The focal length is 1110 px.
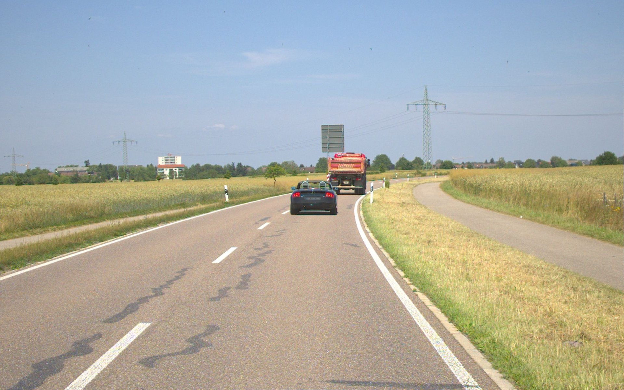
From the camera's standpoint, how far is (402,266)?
18957 mm

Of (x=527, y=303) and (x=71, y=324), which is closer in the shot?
(x=71, y=324)

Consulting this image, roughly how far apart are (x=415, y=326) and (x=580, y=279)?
295 inches

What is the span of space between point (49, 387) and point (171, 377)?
37.3 inches

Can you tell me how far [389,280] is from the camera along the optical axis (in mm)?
16556

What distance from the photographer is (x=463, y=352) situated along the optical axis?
9815mm

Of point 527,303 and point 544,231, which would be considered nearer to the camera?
point 527,303

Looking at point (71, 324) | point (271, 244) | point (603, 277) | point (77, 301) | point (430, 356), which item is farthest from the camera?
point (271, 244)

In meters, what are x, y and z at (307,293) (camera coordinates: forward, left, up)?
(14.42, 0.03, -1.32)

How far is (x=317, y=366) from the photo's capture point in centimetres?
897

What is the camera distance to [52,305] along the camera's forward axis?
12906 millimetres

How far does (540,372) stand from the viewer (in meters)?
8.26

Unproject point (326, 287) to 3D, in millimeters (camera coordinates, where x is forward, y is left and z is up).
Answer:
(15178, -221, -1310)

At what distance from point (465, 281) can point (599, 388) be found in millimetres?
7897

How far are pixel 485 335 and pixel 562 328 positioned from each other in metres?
1.17

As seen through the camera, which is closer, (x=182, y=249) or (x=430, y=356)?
(x=430, y=356)

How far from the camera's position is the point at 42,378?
846 centimetres

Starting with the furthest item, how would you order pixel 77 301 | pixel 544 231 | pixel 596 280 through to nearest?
pixel 544 231 > pixel 596 280 > pixel 77 301

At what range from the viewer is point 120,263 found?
1868 centimetres

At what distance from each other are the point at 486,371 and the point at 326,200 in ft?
105

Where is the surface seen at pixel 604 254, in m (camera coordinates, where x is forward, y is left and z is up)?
(24.90, -6.57, -1.41)

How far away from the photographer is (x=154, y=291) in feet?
48.2

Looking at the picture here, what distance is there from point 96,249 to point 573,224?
17.7m
